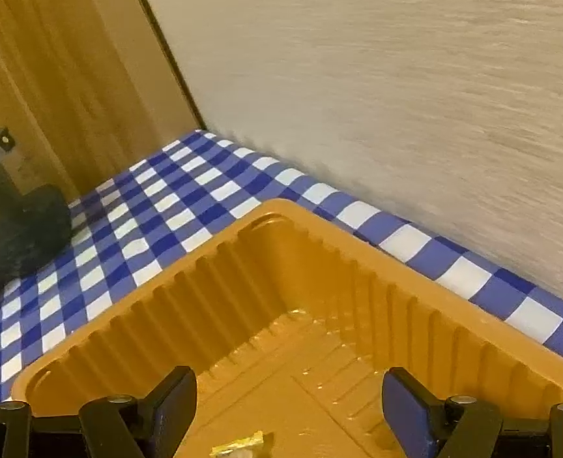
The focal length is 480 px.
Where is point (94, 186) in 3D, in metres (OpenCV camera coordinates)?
(-0.269, -0.063, 0.667)

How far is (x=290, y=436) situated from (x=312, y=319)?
0.282 ft

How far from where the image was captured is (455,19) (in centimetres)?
21.3

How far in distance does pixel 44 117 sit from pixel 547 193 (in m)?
0.607

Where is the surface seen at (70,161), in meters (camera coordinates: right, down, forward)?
(-0.295, -0.098, 0.637)

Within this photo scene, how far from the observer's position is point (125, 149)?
2.203ft

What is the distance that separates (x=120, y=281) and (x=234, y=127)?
25.5 cm

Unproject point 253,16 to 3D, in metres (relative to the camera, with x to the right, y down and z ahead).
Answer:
(-0.024, -0.182, 0.389)

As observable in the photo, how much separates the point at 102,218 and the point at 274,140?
0.784 feet

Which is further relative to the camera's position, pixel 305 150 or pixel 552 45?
pixel 305 150

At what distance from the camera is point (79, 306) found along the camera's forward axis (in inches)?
17.37

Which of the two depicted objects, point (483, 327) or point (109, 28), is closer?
point (483, 327)

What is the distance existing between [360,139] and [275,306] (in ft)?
0.460

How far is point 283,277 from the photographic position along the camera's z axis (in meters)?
0.319

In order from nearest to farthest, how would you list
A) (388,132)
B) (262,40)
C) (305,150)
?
1. (388,132)
2. (262,40)
3. (305,150)

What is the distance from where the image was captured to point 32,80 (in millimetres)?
571

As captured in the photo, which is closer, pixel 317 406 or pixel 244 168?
pixel 317 406

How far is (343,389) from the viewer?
260mm

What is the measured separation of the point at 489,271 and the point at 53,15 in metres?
0.598

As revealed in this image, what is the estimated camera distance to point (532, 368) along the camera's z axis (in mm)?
155

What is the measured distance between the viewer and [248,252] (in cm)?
31.3

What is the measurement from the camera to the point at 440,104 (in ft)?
0.857

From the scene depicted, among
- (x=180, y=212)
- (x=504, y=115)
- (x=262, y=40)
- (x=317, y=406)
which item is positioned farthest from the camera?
(x=180, y=212)
